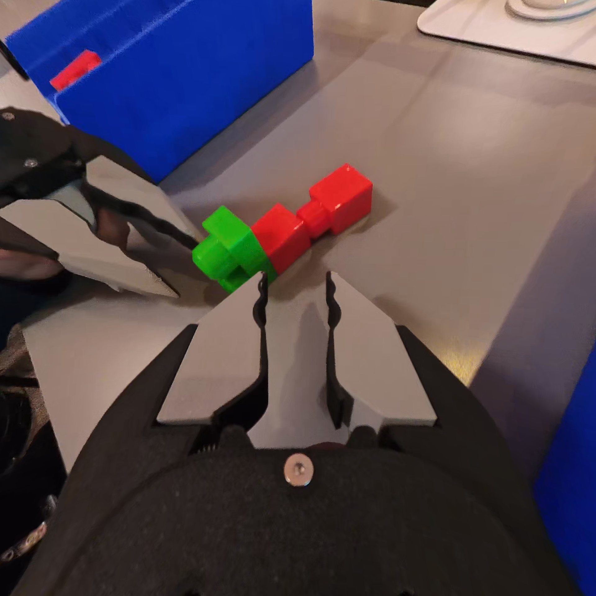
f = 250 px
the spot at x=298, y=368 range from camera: 7 inches
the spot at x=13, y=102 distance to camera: 19 inches
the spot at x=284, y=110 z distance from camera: 11 inches
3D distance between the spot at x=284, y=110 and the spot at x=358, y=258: 9 inches
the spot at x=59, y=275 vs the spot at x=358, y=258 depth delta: 2 inches
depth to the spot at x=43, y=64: 12 inches
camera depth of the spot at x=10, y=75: 21 inches
